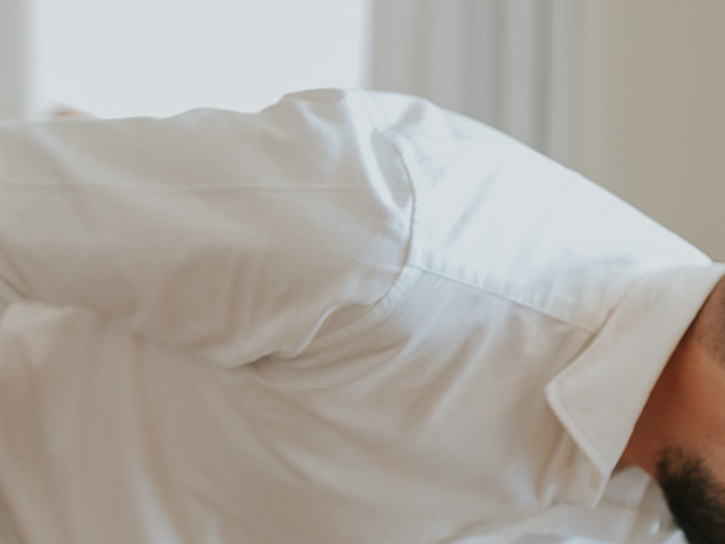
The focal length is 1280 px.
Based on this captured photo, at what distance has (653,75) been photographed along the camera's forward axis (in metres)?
1.98

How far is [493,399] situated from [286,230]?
0.21m

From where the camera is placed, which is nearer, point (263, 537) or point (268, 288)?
point (268, 288)

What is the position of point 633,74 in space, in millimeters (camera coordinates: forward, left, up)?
(2016, -423, 309)

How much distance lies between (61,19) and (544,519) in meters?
1.64

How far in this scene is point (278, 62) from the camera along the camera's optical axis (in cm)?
224

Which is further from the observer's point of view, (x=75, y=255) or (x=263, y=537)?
(x=263, y=537)

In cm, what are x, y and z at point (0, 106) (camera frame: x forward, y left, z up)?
(238, 67, 30)

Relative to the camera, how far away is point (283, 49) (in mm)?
2244

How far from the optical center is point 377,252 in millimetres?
883

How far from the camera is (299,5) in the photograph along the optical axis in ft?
7.33

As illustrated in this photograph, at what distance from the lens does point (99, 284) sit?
95 centimetres

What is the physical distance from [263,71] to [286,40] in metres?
0.07

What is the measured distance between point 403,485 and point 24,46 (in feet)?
5.28

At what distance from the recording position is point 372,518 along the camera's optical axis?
1.03 meters

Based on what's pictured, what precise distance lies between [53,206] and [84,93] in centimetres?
146

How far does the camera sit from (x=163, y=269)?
919 mm

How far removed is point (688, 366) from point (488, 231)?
185mm

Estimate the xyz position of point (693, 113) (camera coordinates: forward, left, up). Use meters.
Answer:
(1.93, -0.50, 0.24)

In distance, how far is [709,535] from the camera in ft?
3.16
